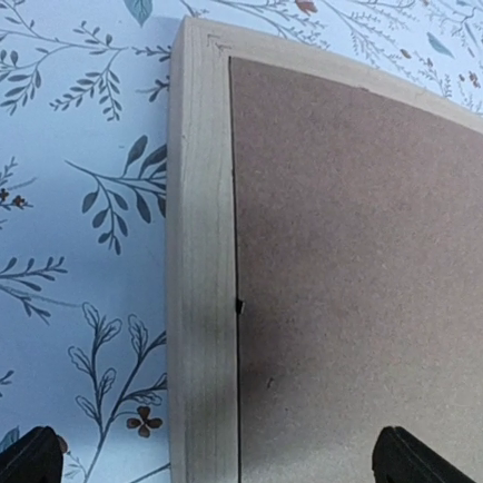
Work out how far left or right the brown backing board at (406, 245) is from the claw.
right: 8.2 cm
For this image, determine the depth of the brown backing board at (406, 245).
~15.2 cm
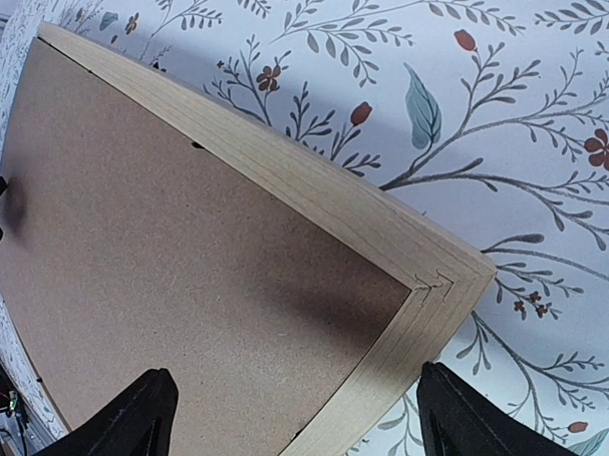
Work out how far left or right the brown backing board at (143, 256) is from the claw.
left: 7.3 cm
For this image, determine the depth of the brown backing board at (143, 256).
~15.7 cm
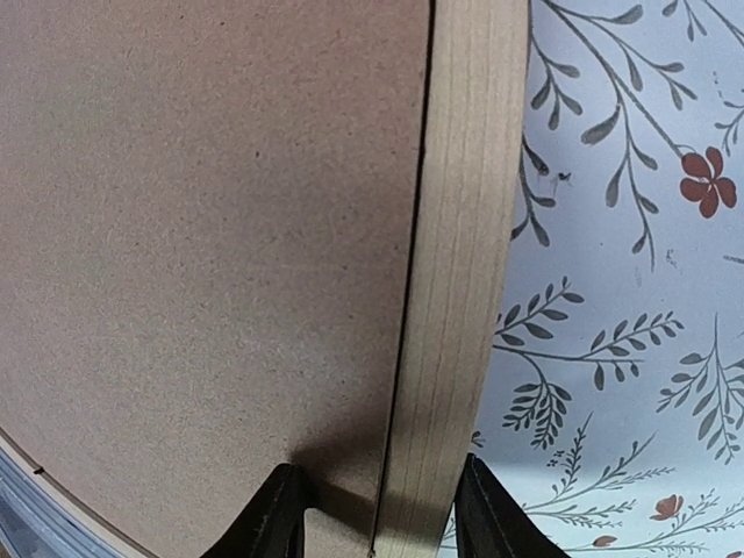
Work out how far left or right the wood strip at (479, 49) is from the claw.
right: 2.0 cm
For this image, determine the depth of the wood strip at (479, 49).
~7.0 cm
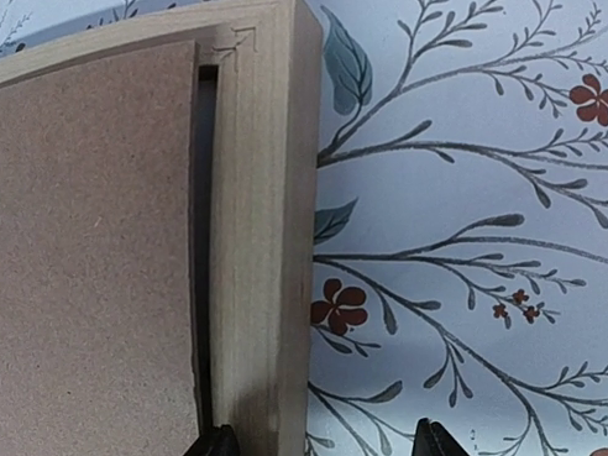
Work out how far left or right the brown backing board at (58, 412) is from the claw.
left: 8.3 cm
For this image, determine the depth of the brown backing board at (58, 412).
~10.7 cm
